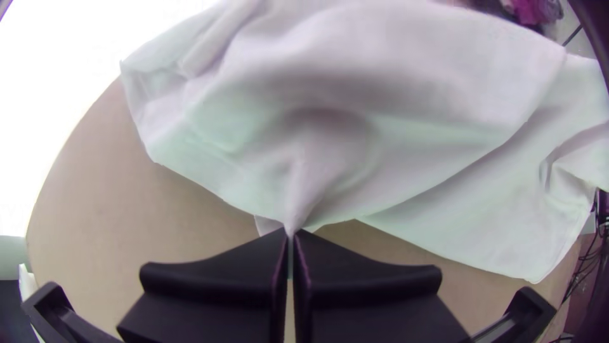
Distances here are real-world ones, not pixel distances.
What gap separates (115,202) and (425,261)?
0.270m

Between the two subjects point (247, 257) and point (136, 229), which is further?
point (136, 229)

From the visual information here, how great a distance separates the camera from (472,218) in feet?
0.414

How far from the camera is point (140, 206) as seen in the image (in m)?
0.156

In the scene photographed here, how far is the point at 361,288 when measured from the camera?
0.126ft

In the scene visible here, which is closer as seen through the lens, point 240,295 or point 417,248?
point 240,295

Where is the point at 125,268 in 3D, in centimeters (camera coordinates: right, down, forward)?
(-15.0, 8.5, 14.6)

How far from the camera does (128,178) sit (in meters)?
0.162

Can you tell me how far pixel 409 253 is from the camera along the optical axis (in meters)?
0.134

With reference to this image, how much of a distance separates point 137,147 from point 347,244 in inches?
7.76

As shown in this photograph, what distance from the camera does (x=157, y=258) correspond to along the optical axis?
0.480 feet

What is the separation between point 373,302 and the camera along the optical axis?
3.9 cm

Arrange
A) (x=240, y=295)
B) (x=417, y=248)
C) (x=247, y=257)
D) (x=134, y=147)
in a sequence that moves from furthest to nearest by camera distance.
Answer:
(x=134, y=147) > (x=417, y=248) > (x=247, y=257) > (x=240, y=295)

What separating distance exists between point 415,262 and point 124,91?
327mm

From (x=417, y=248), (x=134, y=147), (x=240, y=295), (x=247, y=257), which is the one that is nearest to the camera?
(x=240, y=295)

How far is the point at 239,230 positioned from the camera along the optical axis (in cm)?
14.7

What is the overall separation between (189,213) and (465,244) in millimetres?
218

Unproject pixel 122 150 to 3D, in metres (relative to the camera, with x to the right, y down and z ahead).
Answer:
(-0.163, -0.025, 0.168)

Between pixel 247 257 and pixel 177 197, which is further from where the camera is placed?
pixel 177 197

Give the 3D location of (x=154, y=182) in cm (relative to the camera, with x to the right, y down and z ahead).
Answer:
(-11.3, 0.6, 15.9)

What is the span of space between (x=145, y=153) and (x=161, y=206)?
52mm

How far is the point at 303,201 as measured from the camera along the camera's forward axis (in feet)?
0.351
